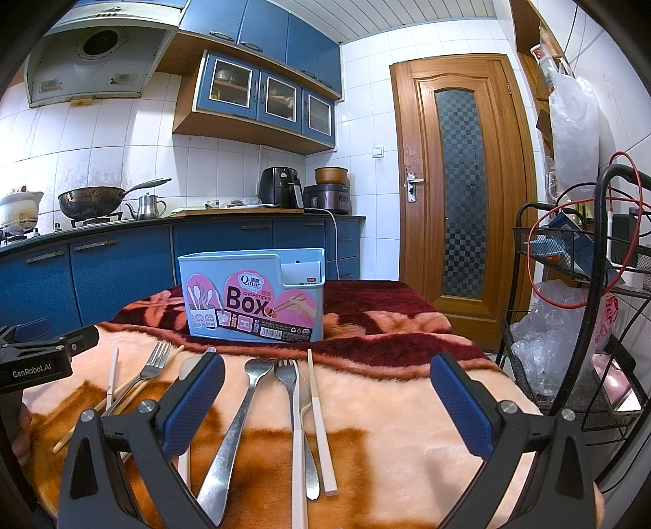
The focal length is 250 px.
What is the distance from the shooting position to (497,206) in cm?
110.1

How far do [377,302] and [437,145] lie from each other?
4.119ft

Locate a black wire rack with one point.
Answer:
[591,309]

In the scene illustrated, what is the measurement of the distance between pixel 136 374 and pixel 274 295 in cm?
18.3

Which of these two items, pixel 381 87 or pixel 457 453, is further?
pixel 381 87

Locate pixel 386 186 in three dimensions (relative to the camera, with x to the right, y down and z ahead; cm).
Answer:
(39.3, -62.8, 152.0)

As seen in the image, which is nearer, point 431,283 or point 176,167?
point 176,167

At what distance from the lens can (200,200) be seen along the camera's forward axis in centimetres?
124.2

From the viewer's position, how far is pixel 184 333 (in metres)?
0.318

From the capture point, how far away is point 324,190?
4.967ft

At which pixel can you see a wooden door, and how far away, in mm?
[460,187], 1196 mm

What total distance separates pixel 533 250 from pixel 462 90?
140.0cm

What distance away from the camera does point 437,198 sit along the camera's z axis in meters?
1.271

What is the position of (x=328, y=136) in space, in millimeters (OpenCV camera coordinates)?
(16, -1054, 1579)

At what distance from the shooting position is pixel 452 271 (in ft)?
4.347

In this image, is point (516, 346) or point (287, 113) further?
point (287, 113)

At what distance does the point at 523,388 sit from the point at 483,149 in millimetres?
1371

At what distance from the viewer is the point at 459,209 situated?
1230 millimetres

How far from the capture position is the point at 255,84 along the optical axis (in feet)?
3.365
